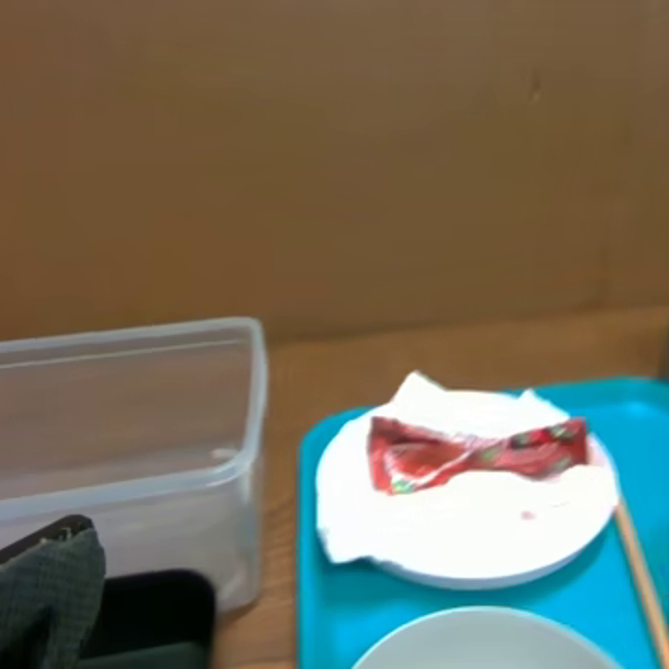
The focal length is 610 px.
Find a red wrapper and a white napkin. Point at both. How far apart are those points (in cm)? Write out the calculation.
Red wrapper: at (419, 456), depth ≈ 37.4 cm
White napkin: at (378, 526), depth ≈ 35.2 cm
Offset in the image plane ≈ 4.4 cm
Depth offset = 37.4 − 35.2 = 2.2 cm
Total distance = √(offset in the image plane² + depth offset²) = √(4.4² + 2.2²) = 4.9 cm
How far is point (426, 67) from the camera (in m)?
0.54
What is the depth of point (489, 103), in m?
0.56
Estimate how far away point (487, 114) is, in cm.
56.5
